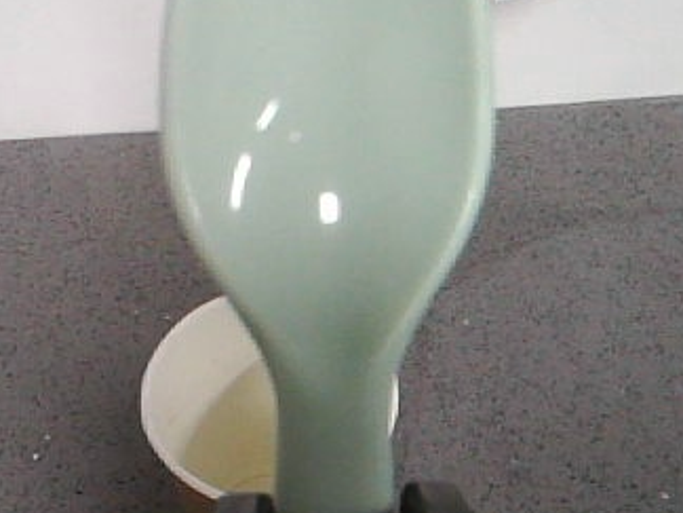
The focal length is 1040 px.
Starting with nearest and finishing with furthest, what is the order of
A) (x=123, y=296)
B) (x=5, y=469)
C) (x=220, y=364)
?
(x=220, y=364) < (x=5, y=469) < (x=123, y=296)

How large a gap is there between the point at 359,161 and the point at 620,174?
1.606ft

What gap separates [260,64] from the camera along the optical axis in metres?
0.130

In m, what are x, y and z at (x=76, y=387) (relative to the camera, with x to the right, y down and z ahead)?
(-0.124, 0.061, 0.486)

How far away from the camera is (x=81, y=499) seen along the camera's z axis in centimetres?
45.2

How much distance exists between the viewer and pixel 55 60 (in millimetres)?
555

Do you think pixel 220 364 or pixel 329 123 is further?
pixel 220 364

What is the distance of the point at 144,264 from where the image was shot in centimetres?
53.3

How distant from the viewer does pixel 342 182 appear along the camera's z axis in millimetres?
128

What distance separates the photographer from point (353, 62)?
0.132 metres

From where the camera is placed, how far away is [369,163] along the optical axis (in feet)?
0.423

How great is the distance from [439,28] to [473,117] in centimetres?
1.2

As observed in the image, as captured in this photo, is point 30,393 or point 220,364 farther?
point 30,393

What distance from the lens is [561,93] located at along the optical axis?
622mm

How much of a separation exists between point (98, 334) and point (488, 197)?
0.223 metres

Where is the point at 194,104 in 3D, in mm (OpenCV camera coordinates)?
(-18, -19, 128)

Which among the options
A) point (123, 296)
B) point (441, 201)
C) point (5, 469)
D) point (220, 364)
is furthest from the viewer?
point (123, 296)

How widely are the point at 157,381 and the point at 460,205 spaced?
24.4 cm

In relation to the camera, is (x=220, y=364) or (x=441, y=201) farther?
(x=220, y=364)

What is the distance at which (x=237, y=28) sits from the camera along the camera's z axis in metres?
0.131

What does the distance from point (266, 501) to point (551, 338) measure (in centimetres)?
42.3

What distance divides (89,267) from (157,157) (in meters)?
0.085

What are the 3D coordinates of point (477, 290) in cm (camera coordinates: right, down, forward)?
(7.0, 1.7, 53.5)
